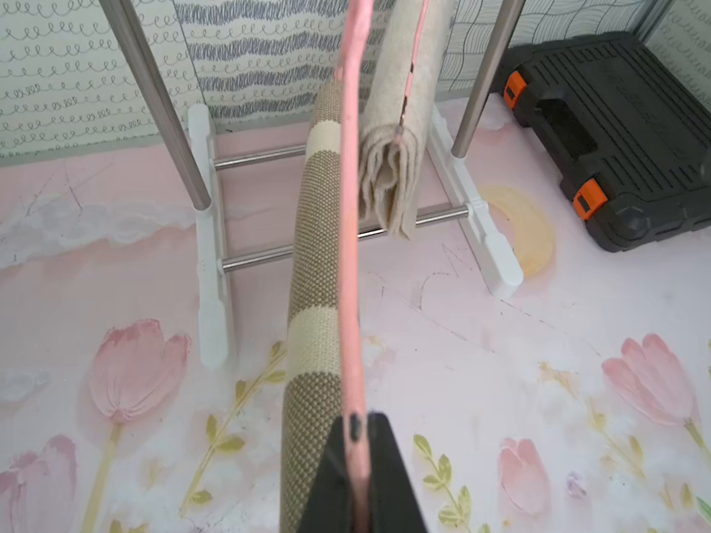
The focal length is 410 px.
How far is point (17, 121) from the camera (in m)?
0.61
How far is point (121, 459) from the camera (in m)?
0.43
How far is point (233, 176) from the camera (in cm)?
63.3
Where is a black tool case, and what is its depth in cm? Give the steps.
Position in the image: (628, 134)
Edges: (561, 41), (692, 230)
Span in pixels = √((692 − 561)² + (230 − 41)²) = 230 px
Real span ≈ 36.4 cm
Distance from the camera = focal length × real span ÷ span in pixels = 410 × 36.4 ÷ 230 = 64.9 cm
